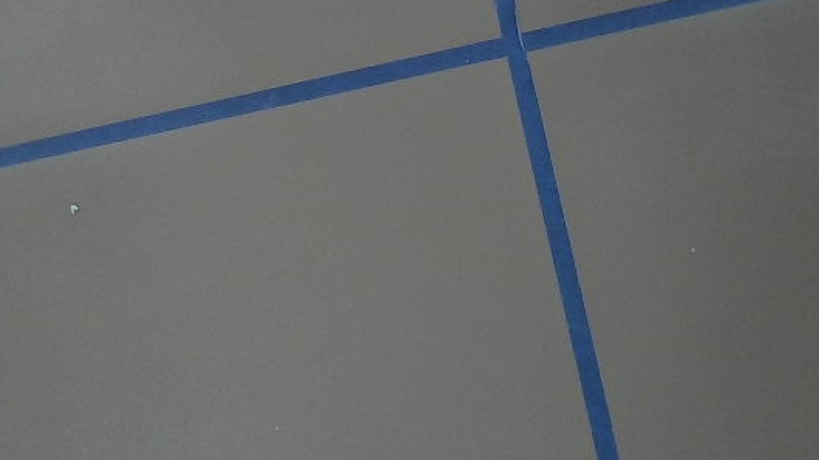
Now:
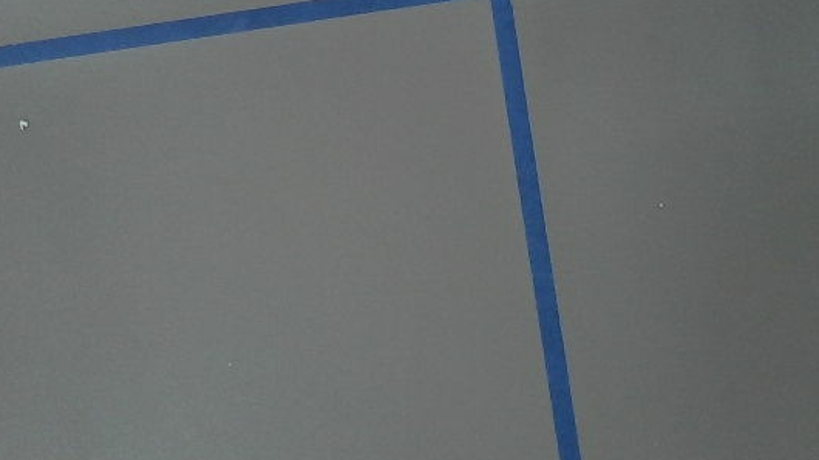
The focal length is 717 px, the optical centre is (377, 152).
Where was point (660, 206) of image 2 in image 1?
[693, 252]
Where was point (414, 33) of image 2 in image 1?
[436, 98]
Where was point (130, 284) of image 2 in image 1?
[180, 356]
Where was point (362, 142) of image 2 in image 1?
[393, 207]
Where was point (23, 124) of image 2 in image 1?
[74, 208]
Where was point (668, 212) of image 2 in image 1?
[702, 258]
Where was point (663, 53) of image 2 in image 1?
[684, 100]
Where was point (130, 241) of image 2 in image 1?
[178, 314]
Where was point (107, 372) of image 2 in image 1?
[162, 443]
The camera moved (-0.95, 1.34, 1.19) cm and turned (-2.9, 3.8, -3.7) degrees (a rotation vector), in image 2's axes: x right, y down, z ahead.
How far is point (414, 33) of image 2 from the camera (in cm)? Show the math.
In image 1: (436, 98)
Lens distortion: small
With the camera's turn undone = (436, 98) rotated by (2.9, -3.8, 3.7) degrees = (393, 64)
Parallax in y = 64 - 33 = 31 px
Pixels from centre = 64 - 152 = -88 px
Depth = (focal length * move down - pixels from centre * move ahead) / parallax = (717 * 1.34 - (-88) * 1.19) / 31 = (960.78 - (-104.72)) / 31 = 1065.5 / 31 = 34.4 cm
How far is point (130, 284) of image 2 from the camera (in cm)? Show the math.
In image 1: (180, 356)
Lens distortion: small
With the camera's turn undone = (180, 356) rotated by (2.9, -3.8, 3.7) degrees = (119, 306)
Parallax in y = 306 - 284 = 22 px
Pixels from centre = 306 - 152 = 154 px
Depth = (focal length * move down - pixels from centre * move ahead) / parallax = (717 * 1.34 - 154 * 1.19) / 22 = (960.78 - 183.26) / 22 = 777.52 / 22 = 35.3 cm
